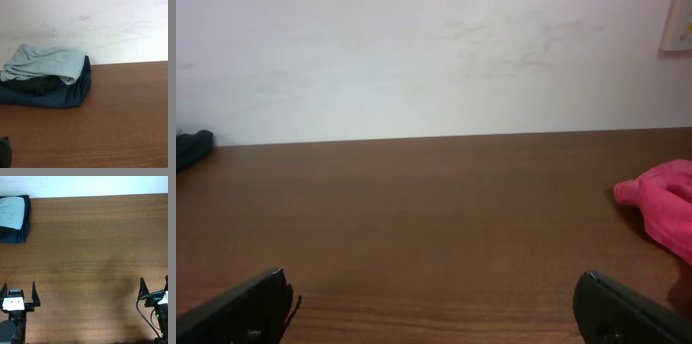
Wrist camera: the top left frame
1. How far away is the grey-teal garment seen at (x=43, y=63) from the hand's fingertips? In inches, please. Return JSON.
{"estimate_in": 14.9}
